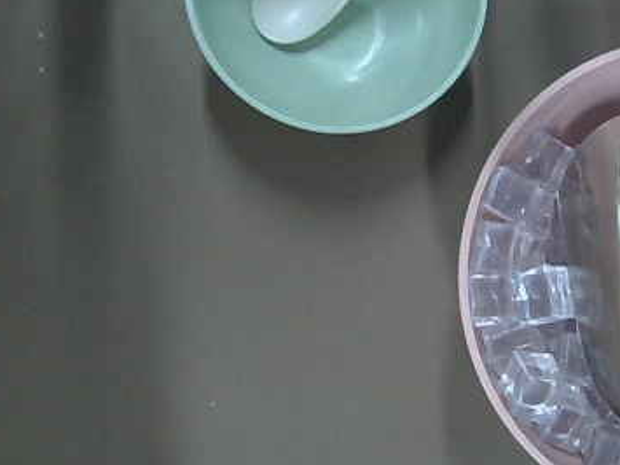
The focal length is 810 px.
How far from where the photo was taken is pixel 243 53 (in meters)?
0.398

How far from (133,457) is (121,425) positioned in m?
0.016

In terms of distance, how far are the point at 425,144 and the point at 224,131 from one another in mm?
102

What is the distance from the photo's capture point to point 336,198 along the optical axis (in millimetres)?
412

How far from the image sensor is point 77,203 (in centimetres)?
41.0

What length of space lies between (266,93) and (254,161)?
0.042m

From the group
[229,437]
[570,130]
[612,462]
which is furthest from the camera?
[229,437]

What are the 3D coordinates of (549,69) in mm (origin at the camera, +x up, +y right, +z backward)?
(87, 127, -419)

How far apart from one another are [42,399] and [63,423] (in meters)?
0.015

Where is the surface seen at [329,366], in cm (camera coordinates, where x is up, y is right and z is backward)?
(-6.7, 1.0, -40.5)

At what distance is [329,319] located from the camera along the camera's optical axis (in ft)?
1.335

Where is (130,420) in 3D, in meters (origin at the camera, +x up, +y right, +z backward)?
(-0.091, -0.086, -0.402)

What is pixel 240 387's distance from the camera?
404 millimetres

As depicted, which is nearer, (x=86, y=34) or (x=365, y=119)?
(x=365, y=119)

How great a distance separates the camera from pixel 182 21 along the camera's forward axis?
41.9cm

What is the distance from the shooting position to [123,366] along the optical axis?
0.404m

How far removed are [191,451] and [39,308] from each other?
101 mm

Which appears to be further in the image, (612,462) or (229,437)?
(229,437)

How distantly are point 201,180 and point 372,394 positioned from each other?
13.7cm

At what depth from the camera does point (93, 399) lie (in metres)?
0.403

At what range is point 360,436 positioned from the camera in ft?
1.321

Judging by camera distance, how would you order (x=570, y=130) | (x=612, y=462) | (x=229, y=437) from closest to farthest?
(x=612, y=462), (x=570, y=130), (x=229, y=437)

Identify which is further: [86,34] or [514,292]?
[86,34]
